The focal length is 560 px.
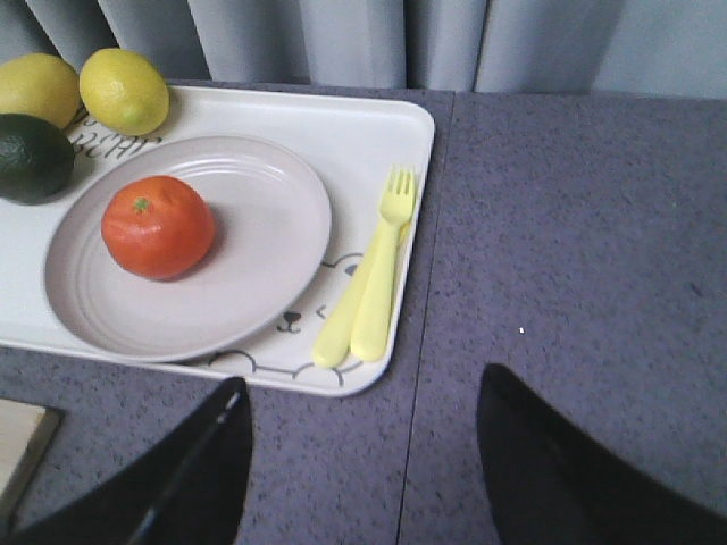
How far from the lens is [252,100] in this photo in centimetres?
49.5

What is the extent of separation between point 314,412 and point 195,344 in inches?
3.53

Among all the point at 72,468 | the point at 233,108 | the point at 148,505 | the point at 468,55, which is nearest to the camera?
the point at 148,505

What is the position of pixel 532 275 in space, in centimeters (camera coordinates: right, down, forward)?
(11.5, 1.1, 37.4)

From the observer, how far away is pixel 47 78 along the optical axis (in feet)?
1.524

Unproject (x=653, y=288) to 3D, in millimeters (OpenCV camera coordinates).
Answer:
(188, 19, 360)

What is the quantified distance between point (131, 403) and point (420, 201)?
23.6 cm

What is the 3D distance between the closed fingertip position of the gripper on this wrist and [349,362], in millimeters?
228

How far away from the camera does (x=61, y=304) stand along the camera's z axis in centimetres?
36.6

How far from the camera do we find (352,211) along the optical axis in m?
0.416

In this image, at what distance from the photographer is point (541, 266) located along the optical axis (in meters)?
0.378

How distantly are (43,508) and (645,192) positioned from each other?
0.435 meters

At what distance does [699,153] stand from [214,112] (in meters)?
0.395

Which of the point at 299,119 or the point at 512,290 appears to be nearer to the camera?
the point at 512,290

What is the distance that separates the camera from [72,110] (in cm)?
48.5

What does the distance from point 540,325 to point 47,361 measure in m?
0.319

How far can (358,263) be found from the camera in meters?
0.387

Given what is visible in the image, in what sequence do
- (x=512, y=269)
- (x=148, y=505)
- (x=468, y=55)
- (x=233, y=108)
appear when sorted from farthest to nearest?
1. (x=233, y=108)
2. (x=468, y=55)
3. (x=512, y=269)
4. (x=148, y=505)

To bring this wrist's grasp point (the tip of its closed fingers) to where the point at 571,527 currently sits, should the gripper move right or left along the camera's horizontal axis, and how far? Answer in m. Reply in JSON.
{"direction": "right", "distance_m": 0.023}

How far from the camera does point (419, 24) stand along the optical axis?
467 mm

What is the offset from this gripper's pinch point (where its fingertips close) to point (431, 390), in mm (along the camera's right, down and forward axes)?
(39, 46, 216)

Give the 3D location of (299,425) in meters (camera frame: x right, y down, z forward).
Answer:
(-0.035, 0.097, 0.327)

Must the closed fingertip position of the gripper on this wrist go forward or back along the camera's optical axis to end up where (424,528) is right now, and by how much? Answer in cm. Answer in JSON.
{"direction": "forward", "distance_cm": 17.2}

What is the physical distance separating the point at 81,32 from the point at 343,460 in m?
0.471

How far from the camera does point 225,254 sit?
404 millimetres

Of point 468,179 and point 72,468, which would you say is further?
point 468,179
